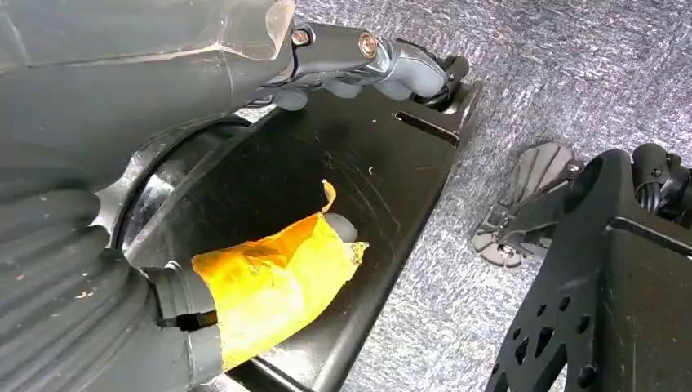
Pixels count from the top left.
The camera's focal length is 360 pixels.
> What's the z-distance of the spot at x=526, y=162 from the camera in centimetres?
57.5 cm
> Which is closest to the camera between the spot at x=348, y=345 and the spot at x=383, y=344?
the spot at x=348, y=345
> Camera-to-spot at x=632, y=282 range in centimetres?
14.8 cm
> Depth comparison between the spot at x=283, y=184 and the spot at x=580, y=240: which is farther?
the spot at x=580, y=240
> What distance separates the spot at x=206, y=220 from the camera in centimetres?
14.0 cm
